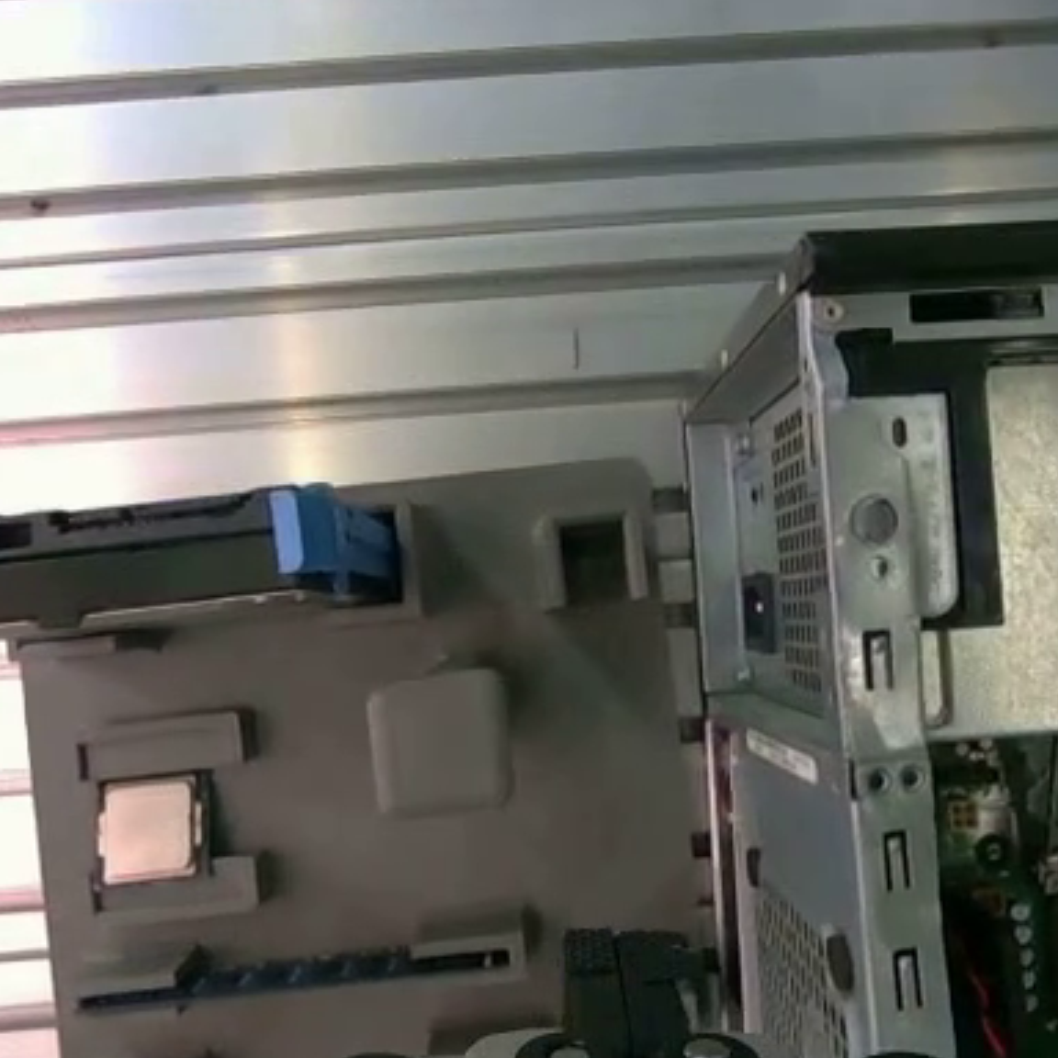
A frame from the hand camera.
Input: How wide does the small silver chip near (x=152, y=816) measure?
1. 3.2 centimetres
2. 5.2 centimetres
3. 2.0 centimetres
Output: 1
